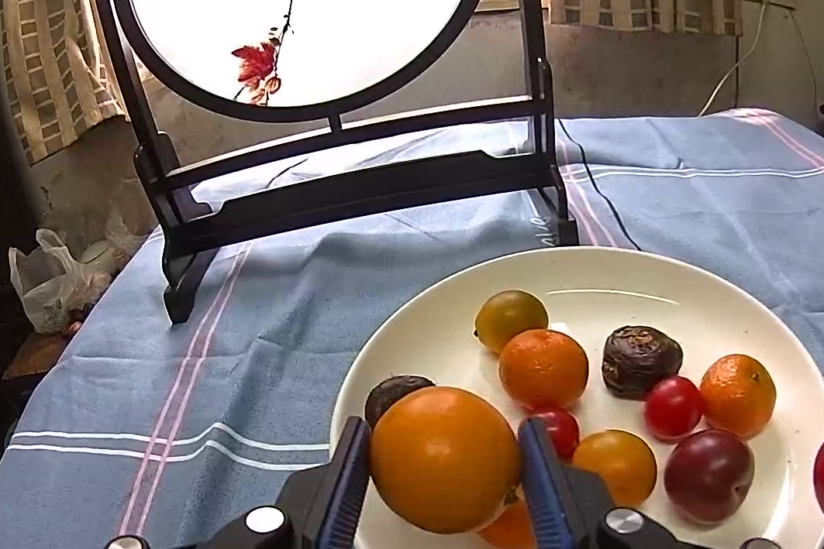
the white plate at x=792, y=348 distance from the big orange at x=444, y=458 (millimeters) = 223
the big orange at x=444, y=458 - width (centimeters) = 3.5
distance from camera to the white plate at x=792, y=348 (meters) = 0.212
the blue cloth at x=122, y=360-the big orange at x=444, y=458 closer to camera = big orange
